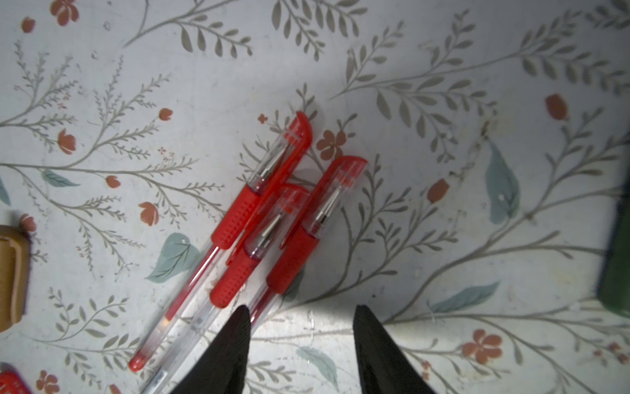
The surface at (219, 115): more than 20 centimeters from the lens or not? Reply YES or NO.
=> NO
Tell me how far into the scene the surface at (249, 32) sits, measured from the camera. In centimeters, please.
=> 9.6 centimeters
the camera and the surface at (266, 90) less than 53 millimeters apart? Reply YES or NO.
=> NO
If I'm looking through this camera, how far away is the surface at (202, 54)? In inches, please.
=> 3.9 inches
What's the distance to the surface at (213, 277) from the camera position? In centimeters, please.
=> 11.1 centimeters
